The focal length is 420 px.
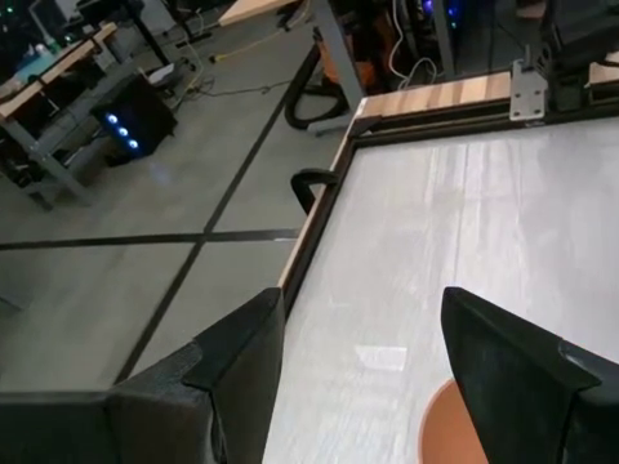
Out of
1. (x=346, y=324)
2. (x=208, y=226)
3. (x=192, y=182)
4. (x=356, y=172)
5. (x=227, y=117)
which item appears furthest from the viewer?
(x=227, y=117)

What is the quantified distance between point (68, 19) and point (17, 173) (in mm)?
1438

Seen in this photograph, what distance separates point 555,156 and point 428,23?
2.29m

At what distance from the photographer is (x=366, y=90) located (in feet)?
8.44

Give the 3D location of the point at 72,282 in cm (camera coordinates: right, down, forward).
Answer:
(-143.1, 30.9, 255.9)

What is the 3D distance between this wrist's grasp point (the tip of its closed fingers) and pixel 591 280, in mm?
475

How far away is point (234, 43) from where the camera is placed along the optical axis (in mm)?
4802

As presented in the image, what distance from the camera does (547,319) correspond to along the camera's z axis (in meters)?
0.46

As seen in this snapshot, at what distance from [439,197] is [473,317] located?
1.962 ft

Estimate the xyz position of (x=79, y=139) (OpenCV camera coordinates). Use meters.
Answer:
(-2.036, -0.816, 3.751)

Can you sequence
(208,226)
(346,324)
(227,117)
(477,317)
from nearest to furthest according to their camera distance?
1. (477,317)
2. (346,324)
3. (208,226)
4. (227,117)

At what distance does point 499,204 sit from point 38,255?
3.29m

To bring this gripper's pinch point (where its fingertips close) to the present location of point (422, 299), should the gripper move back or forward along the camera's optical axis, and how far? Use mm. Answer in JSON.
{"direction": "forward", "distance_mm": 433}

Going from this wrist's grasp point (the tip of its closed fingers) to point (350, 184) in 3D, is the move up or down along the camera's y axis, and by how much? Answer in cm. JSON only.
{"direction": "up", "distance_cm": 10.6}

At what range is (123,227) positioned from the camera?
281.1 cm

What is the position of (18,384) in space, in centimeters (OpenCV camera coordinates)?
(-142.5, 75.0, 206.9)

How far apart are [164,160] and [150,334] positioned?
1.80 meters

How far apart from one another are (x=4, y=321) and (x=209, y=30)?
4.09 m

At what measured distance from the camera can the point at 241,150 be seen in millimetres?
2946

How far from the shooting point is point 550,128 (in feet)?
2.17

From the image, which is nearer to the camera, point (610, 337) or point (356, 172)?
point (610, 337)

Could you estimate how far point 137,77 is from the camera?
3444mm

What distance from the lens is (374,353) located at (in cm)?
51.7

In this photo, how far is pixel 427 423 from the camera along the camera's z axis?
388mm

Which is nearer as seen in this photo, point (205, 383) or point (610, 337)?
point (205, 383)

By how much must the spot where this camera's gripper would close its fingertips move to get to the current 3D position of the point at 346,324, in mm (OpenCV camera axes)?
(36, 105, 455)

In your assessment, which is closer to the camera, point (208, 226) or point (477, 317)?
point (477, 317)
